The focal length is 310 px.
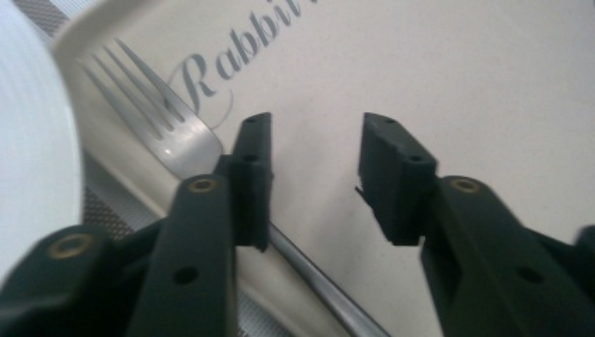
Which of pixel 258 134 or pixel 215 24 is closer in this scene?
pixel 258 134

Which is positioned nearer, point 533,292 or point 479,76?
point 533,292

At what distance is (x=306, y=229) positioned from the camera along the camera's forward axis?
129 mm

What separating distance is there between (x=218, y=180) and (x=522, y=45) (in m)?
0.184

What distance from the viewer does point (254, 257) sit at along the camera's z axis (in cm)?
12.1

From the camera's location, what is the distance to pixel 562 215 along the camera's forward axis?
0.492 ft

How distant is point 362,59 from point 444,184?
0.092 metres

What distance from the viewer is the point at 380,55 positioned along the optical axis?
0.152 m

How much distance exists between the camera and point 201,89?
135 millimetres

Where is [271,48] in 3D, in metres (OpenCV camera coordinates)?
(-0.012, -0.057, 0.144)

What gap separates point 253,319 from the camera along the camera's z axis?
12.1 cm

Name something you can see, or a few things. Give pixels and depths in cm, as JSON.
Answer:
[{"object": "brushed metal fork", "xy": [177, 134], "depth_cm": 12.9}]

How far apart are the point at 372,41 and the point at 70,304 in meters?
0.154

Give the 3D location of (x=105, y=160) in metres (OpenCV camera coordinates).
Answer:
(-0.078, -0.003, 0.123)

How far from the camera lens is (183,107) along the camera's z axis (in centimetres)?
13.2

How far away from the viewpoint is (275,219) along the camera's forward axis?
0.128 m

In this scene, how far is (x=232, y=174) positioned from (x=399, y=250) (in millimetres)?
88
